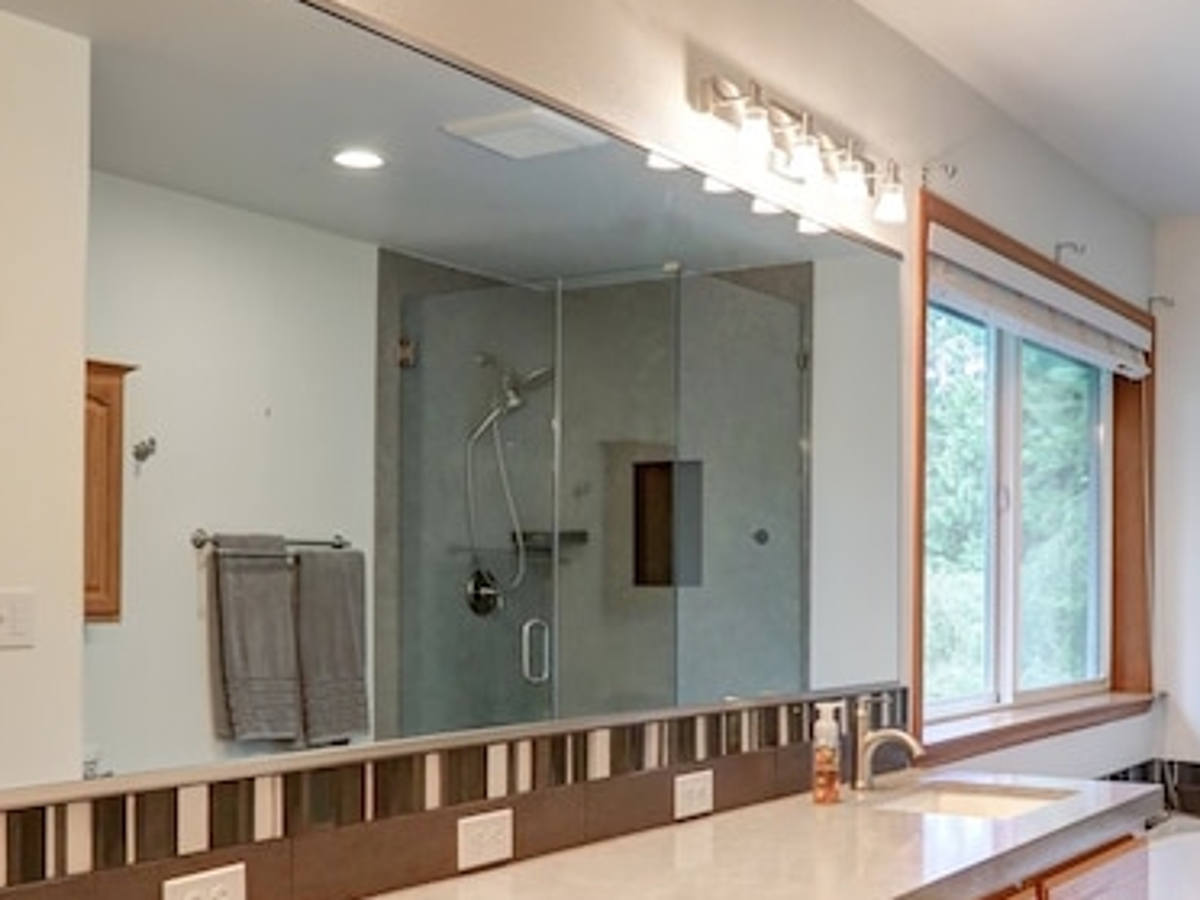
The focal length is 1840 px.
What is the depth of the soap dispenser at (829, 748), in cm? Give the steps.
Edge pixels: (827, 703), (827, 804)
Physical size ~ 18.3 cm
Apparent size = 804 - 703 = 101 px
Depth = focal length * physical size / apparent size = 1840 * 18.3 / 101 = 333.4 cm
